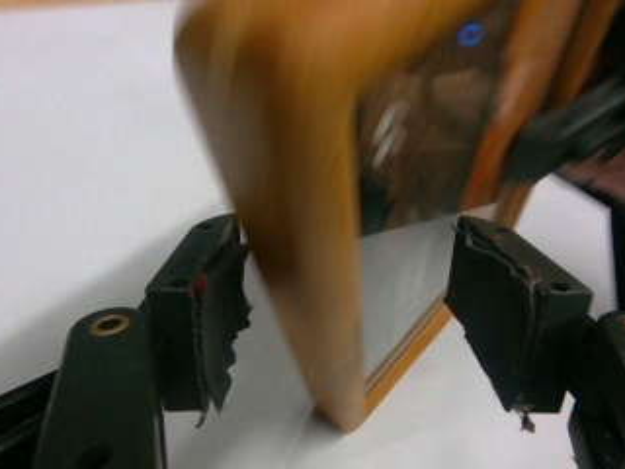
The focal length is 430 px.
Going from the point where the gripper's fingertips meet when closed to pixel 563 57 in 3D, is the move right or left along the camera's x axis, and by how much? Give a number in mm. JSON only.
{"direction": "right", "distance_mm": 70}

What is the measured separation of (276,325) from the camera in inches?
8.03

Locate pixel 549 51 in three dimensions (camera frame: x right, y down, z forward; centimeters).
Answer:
(7.0, -5.4, 12.5)

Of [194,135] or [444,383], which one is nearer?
[444,383]

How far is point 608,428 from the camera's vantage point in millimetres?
62

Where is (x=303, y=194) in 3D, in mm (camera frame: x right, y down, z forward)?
(-1, -6, 63)

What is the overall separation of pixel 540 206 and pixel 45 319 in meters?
0.399

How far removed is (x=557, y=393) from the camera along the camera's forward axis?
7.4 centimetres

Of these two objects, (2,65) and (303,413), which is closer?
(303,413)

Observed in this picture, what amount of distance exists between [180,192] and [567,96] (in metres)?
0.193

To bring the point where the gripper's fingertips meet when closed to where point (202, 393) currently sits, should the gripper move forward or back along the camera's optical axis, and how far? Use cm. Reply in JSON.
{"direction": "back", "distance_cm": 3.9}

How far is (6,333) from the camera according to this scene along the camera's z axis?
0.158 m

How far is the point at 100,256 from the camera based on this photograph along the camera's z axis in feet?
0.643

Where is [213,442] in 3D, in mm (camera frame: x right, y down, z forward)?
(-37, 78, 157)

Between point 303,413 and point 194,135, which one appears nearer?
point 303,413

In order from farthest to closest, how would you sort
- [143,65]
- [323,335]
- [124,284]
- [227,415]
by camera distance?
[143,65] → [124,284] → [227,415] → [323,335]

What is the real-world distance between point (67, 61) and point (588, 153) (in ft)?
1.058

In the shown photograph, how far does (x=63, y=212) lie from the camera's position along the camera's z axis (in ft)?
0.676

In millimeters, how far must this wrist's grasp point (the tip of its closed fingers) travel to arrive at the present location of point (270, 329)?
103

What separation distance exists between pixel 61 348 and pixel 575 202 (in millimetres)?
463

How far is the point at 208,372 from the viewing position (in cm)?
7.2

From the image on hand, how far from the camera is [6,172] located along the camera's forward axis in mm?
211

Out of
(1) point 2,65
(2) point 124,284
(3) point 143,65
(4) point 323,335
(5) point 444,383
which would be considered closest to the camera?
(4) point 323,335

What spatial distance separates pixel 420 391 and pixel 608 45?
0.567ft

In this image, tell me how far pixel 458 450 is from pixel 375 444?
4.1 centimetres

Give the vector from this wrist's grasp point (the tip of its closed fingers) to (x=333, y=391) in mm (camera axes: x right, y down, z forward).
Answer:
(-2, 49, 26)

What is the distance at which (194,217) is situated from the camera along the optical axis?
0.768 ft
